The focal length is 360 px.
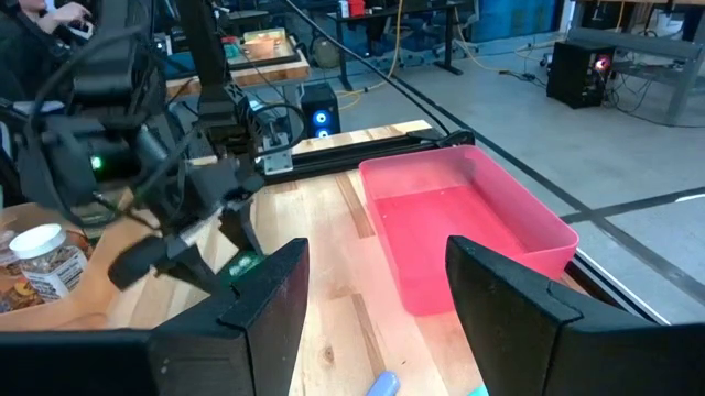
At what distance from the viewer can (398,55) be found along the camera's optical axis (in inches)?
161.86

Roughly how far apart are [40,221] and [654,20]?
385.8 cm

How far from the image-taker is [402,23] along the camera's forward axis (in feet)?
13.238

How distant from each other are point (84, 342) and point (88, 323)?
0.473 meters

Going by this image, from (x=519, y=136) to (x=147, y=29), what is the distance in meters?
2.586

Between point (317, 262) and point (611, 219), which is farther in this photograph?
point (611, 219)

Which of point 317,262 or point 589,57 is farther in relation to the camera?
point 589,57

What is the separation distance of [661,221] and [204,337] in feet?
7.068

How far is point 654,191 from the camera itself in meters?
1.819

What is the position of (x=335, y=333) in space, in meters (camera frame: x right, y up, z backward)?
(-0.018, -0.143, -0.379)

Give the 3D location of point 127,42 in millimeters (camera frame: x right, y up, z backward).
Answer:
(-219, 153, -345)

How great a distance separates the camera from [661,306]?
49.43 inches

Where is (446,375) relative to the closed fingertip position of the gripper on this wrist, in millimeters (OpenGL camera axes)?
(76, -144, -219)

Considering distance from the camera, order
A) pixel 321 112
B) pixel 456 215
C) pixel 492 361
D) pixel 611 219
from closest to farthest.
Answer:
pixel 492 361, pixel 456 215, pixel 611 219, pixel 321 112

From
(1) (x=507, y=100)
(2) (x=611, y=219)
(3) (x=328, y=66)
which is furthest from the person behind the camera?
(3) (x=328, y=66)

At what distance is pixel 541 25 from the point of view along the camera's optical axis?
171.72 inches

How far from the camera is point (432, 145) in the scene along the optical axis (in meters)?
0.731

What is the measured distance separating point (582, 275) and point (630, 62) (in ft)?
11.343

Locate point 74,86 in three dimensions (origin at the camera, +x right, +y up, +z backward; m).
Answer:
(-0.246, 0.100, -0.314)

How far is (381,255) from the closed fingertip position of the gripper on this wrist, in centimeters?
37.4

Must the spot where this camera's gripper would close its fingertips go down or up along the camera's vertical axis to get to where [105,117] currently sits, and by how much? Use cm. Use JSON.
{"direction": "up", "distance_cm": 9.3}

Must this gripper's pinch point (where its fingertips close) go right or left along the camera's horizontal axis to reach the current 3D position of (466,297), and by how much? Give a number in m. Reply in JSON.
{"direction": "right", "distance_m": 0.021}

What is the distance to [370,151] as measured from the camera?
28.82 inches

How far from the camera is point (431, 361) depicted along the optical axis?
34.2 cm

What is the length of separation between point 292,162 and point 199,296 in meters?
0.346

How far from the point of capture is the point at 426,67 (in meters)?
4.468

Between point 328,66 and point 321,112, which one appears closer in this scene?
point 321,112
